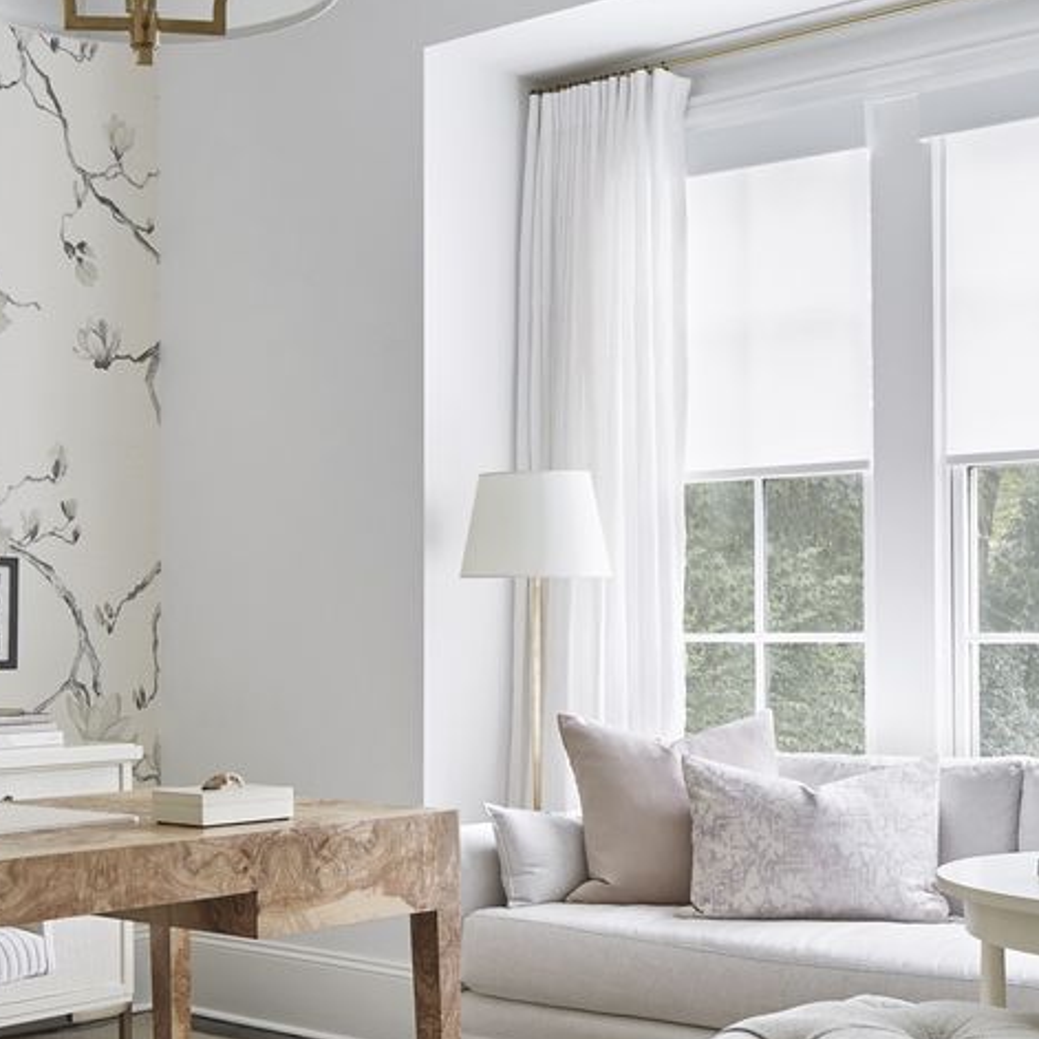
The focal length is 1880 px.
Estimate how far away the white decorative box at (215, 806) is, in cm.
301.2
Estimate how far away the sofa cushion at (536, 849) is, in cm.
418.8
